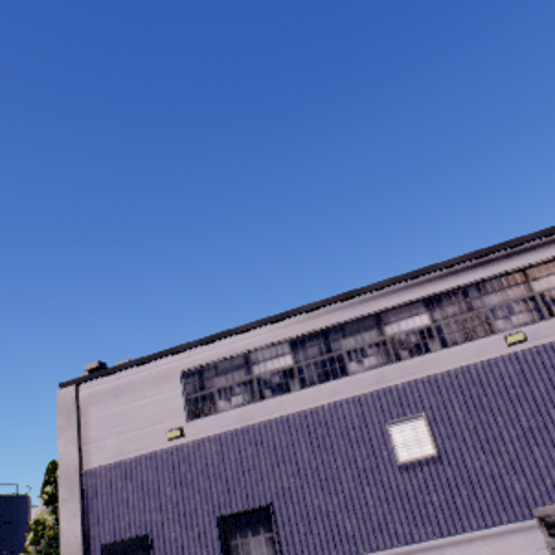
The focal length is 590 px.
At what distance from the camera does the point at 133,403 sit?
58.6 feet

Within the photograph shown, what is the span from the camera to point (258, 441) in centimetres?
1631

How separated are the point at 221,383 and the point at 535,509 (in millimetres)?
8315

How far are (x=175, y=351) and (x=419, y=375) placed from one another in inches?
278

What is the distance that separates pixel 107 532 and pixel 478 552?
962cm

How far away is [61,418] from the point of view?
18.3 meters

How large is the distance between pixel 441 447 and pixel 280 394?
436cm

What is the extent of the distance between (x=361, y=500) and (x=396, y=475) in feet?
3.46

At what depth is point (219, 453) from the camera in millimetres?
16556

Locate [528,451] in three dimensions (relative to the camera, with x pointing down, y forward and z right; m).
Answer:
(3.89, 14.24, 5.68)

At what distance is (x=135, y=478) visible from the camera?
17113 mm

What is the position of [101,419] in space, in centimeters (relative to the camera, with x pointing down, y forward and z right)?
(422, 1803, -532)

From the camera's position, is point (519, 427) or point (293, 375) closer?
point (519, 427)

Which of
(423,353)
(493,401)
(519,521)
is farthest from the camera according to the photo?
(423,353)

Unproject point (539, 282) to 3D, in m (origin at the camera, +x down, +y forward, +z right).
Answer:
(0.06, 15.39, 6.62)

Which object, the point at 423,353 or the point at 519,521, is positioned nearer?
the point at 519,521

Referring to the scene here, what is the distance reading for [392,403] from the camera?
1550 cm

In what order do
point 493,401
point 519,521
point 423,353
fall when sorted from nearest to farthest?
1. point 519,521
2. point 493,401
3. point 423,353

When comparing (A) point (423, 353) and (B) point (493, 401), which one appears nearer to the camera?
(B) point (493, 401)

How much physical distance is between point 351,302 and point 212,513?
6670mm

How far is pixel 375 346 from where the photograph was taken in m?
16.2

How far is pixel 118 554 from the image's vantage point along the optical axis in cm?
1677

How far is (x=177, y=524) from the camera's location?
1633 cm
